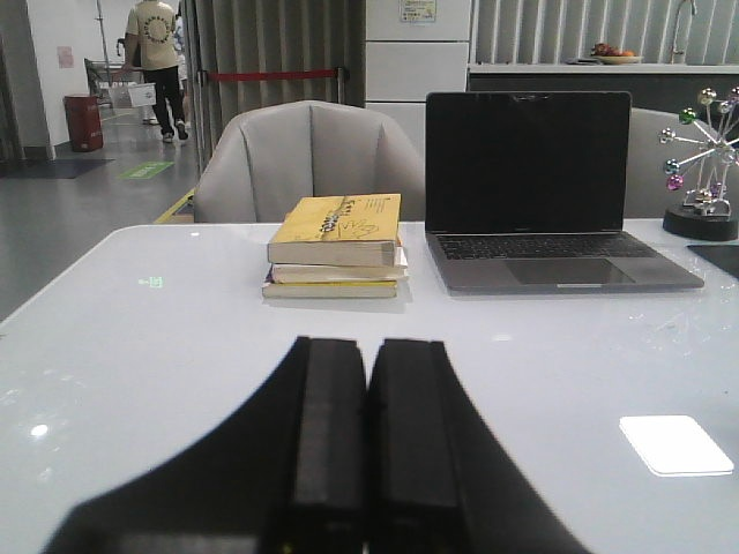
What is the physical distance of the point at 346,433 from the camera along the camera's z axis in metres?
0.086

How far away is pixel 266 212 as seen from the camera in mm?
1134

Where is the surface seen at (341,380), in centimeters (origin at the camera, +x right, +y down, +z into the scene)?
(-0.5, 2.3, 10.1)

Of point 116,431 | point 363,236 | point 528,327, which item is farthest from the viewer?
point 363,236

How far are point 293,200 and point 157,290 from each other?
1.731 ft

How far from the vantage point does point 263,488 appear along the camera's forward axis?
69 mm

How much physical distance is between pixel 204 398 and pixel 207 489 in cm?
41.7

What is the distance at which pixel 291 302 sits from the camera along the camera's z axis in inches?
24.76

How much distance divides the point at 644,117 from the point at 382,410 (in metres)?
1.181

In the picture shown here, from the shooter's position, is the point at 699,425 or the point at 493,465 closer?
the point at 493,465

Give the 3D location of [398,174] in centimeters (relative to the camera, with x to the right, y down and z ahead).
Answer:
(5.7, -15.5, 114.3)

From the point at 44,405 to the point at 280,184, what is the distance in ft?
2.436

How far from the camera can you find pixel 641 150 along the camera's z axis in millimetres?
1104

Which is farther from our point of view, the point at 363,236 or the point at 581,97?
the point at 581,97

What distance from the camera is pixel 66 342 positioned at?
54.8 cm

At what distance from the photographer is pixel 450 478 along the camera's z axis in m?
0.075

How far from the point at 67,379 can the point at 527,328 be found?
1.401 feet

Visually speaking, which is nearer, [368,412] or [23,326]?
[368,412]

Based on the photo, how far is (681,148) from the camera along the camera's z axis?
104.8 centimetres

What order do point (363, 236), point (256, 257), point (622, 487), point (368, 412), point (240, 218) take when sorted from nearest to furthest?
1. point (368, 412)
2. point (622, 487)
3. point (363, 236)
4. point (256, 257)
5. point (240, 218)

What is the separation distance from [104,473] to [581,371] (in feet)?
1.259

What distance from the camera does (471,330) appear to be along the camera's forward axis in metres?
0.569

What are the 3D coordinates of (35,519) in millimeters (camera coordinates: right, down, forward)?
(-201, 161, 340)
